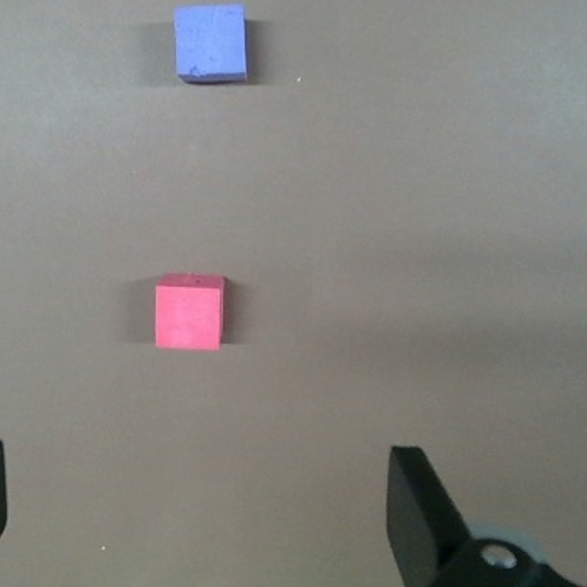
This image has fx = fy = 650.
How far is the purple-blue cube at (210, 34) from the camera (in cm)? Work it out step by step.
Physical size ~ 6.5 cm
Edge pixels: (209, 5), (212, 80)
Size in the image = sqrt((212 - 209)**2 + (80 - 5)**2) = 75 px
Depth = focal length * physical size / size in the image = 650 * 6.5 / 75 = 56.3 cm
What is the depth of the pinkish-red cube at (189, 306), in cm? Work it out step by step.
Physical size ~ 7.1 cm
Edge pixels: (187, 347), (191, 273)
Size in the image = sqrt((191 - 187)**2 + (347 - 273)**2) = 74 px
Depth = focal length * physical size / size in the image = 650 * 7.1 / 74 = 62.4 cm
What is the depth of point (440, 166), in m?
0.64
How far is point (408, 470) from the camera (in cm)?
14.0
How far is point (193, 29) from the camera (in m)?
0.57
